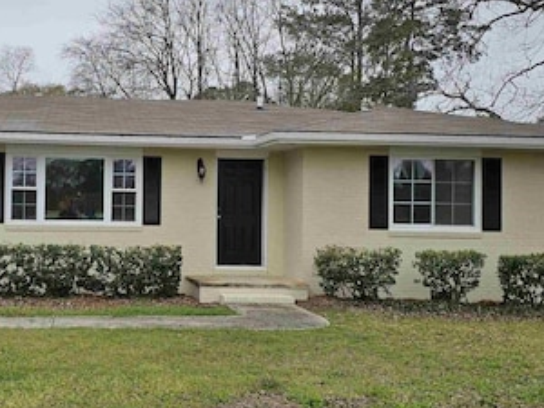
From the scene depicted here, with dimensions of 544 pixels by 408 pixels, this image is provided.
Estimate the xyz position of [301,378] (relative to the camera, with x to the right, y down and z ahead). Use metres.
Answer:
(0.25, 1.57, 6.32)

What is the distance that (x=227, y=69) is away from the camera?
28.7m

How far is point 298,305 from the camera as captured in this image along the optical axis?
11.1 metres

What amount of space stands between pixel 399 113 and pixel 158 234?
575 cm

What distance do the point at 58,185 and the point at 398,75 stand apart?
55.6 ft

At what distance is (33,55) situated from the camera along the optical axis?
3167 cm

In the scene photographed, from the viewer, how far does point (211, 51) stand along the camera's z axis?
28.4 meters

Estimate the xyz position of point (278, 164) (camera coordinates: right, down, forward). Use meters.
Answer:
(0.08, -0.76, 13.04)

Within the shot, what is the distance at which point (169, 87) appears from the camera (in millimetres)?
28525

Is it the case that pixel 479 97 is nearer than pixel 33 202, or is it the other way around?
pixel 33 202

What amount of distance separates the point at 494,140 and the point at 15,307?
8185mm

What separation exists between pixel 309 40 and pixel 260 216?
51.8 feet

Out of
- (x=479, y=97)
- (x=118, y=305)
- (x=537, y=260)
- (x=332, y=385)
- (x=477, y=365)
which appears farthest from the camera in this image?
(x=479, y=97)

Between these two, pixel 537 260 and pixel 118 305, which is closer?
pixel 118 305

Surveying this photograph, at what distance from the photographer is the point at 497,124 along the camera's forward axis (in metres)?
14.0

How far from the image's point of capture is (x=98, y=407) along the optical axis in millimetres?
4999

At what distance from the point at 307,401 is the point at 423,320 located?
16.8 ft

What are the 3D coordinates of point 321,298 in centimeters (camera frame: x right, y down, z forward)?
(79, 157, 1172)

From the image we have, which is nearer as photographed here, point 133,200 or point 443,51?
point 133,200

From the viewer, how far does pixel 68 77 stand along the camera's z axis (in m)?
29.9

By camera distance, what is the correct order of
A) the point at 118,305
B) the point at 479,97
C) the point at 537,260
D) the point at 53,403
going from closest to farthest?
the point at 53,403 < the point at 118,305 < the point at 537,260 < the point at 479,97

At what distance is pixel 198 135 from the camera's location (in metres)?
12.1

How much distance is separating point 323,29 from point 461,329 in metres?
19.2
